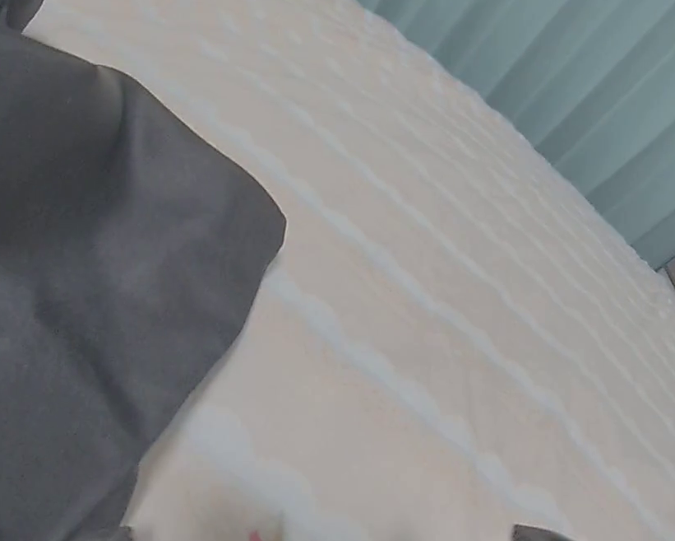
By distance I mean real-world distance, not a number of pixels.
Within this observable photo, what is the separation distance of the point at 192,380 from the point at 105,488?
4.5 cm

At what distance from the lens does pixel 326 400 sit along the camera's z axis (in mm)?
165

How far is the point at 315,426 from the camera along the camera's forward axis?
15.5 cm

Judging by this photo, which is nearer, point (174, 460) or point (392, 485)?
point (174, 460)

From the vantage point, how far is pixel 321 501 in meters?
0.135

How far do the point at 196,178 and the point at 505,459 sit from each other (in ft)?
0.640

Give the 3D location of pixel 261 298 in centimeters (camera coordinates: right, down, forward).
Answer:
(-3.3, 1.2, 18.1)

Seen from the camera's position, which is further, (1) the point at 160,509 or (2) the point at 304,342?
(2) the point at 304,342

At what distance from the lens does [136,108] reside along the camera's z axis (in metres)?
0.143

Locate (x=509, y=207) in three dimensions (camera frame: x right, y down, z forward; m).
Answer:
(0.190, -0.072, 0.458)

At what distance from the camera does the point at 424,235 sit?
0.301m

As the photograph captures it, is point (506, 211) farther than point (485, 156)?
No

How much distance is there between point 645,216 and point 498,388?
1.200 m

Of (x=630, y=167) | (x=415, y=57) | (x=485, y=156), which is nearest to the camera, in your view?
(x=485, y=156)

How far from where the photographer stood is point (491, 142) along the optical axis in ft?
2.028

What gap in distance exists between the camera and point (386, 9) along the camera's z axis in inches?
42.58

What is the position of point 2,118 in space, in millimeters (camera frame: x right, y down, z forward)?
(-75, -36, 79)

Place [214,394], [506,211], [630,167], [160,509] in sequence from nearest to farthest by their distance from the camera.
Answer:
1. [160,509]
2. [214,394]
3. [506,211]
4. [630,167]

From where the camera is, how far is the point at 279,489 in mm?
131

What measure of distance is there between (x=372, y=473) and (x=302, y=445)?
1.23 inches

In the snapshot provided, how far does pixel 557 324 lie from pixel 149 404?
331mm

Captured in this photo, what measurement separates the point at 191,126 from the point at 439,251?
0.594 ft

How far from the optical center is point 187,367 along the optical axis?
126 millimetres
